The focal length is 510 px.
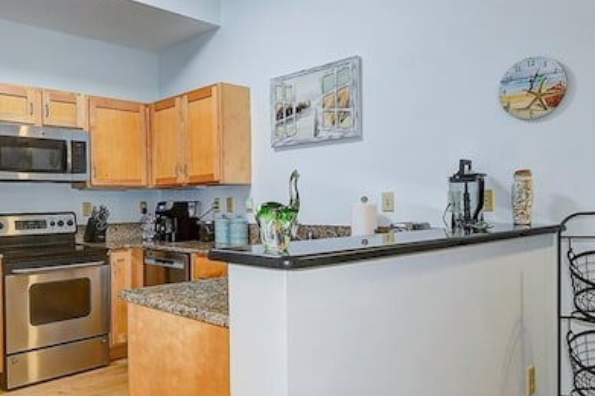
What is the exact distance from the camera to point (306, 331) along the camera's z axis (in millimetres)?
1224

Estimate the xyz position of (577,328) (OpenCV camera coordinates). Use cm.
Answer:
(128, 60, 250)

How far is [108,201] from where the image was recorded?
14.3ft

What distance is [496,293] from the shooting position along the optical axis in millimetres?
2015

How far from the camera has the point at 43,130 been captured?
3614 mm

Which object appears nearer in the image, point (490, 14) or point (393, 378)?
point (393, 378)

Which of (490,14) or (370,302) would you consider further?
(490,14)

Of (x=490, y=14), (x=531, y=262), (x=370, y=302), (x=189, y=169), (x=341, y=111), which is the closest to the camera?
(x=370, y=302)

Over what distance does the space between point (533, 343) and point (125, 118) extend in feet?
11.0

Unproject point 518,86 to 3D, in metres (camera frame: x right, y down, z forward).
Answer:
(1.05, -0.54, 2.59)

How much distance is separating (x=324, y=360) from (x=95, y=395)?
7.95 feet

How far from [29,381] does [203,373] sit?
238 cm

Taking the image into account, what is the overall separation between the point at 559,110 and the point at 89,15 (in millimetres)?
3181

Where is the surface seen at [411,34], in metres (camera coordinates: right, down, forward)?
(0.64, -0.93, 3.01)

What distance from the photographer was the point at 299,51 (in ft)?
11.7

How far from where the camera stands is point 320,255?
4.07ft

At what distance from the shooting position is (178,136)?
410 centimetres

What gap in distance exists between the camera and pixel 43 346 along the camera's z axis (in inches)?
128

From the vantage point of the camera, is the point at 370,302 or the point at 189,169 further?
the point at 189,169

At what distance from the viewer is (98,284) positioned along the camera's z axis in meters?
3.58

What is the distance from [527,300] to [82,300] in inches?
111

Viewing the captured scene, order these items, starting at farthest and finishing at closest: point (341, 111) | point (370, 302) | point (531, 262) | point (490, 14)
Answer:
point (341, 111) > point (490, 14) > point (531, 262) > point (370, 302)

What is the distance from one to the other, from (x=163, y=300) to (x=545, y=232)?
5.38ft
